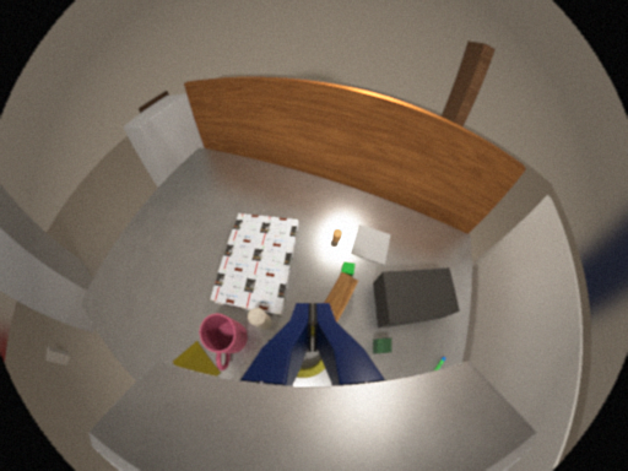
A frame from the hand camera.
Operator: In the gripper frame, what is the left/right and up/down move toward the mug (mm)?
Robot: Left by 196 millimetres, down by 188 millimetres
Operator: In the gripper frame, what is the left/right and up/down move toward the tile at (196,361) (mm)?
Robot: Left by 256 millimetres, down by 241 millimetres
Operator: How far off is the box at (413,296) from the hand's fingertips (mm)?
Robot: About 325 millimetres
